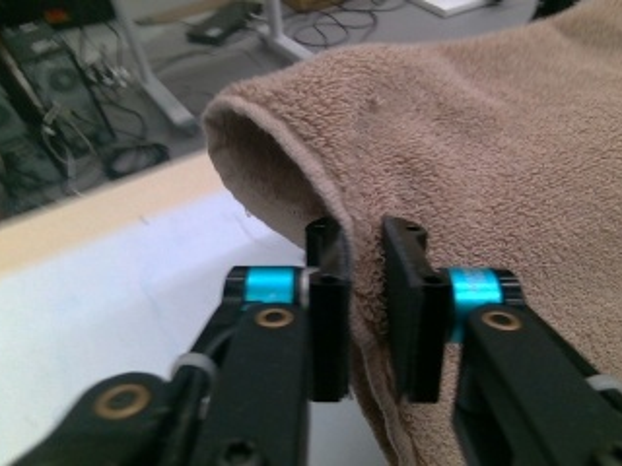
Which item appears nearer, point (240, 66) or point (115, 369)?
point (115, 369)

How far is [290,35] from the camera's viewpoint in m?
1.861

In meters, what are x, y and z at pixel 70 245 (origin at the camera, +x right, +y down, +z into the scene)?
(-0.166, 0.009, 0.295)

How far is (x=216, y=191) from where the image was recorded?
312mm

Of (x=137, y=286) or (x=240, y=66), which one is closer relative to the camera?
(x=137, y=286)

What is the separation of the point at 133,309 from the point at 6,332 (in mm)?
71

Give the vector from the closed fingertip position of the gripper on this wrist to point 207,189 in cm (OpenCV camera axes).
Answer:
(-9.0, -4.0, 20.6)

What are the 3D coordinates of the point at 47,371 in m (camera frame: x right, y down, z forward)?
(-0.139, 0.073, 0.224)

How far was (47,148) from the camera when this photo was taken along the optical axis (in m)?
1.344

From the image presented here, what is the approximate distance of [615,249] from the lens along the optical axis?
168 mm

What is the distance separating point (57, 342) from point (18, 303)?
4.5 cm

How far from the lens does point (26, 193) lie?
1345mm

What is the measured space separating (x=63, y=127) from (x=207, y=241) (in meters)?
1.370

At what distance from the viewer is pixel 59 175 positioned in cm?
138.6

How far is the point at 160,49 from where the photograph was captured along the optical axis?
1.951 m

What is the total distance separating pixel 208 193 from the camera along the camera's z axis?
0.313 metres

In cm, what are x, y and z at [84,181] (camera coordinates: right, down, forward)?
(-72.6, -16.5, 136.7)

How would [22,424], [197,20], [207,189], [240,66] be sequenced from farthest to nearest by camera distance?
[197,20]
[240,66]
[207,189]
[22,424]

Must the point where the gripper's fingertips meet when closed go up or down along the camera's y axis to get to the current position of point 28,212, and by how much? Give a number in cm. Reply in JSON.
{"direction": "up", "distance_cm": 6.9}

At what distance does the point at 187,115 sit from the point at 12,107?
500 mm

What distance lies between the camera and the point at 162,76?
1.765m

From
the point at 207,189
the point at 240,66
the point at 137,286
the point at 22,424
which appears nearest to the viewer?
the point at 22,424

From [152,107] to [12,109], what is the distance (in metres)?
0.496

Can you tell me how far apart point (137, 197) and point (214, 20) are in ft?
6.543

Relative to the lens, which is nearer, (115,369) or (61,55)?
(115,369)

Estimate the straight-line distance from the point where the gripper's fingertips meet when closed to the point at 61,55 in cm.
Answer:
151.1
